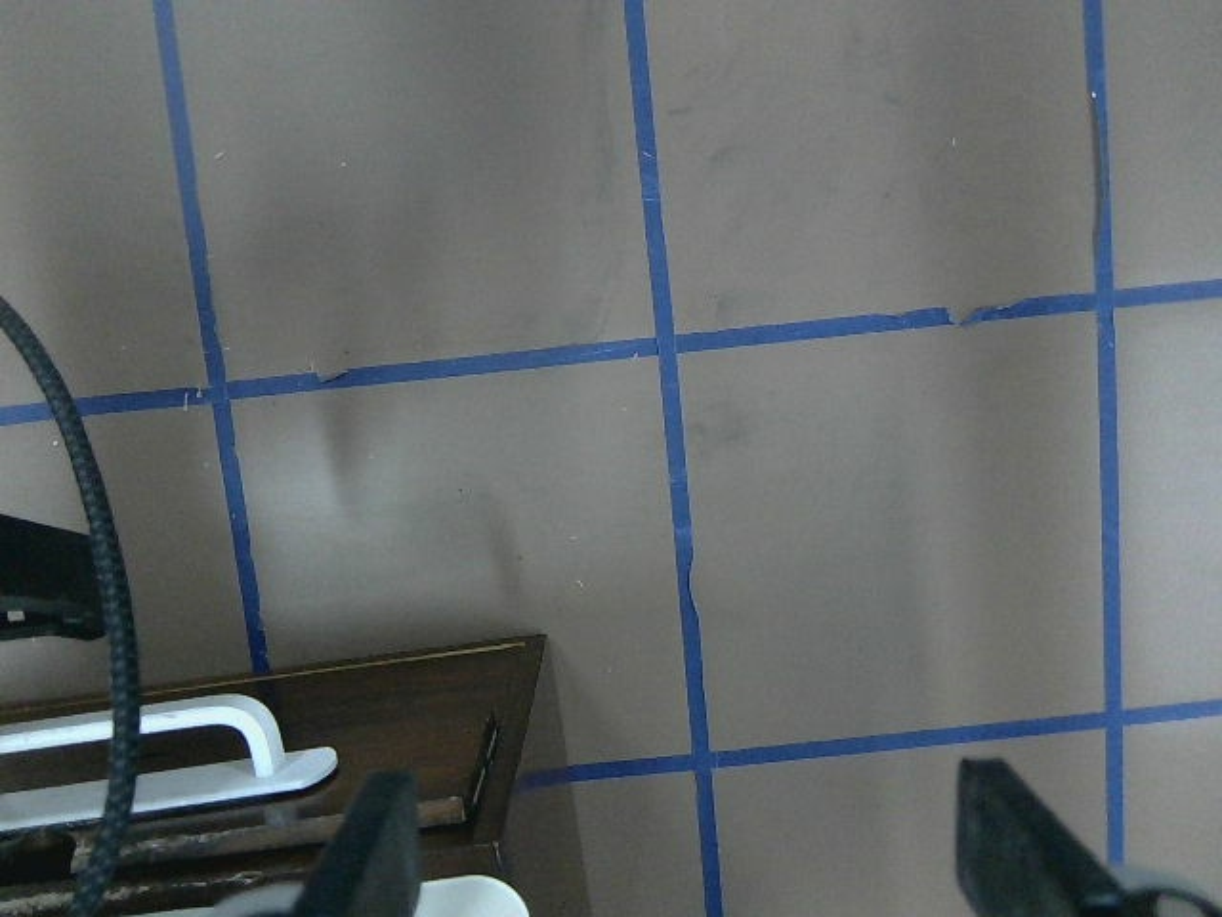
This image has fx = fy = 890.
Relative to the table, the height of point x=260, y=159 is 0.0 cm.
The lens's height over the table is 47.8 cm.
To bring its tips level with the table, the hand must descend 32.8 cm.
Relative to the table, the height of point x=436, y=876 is 19.4 cm.
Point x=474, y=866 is 19.3 cm above the table.
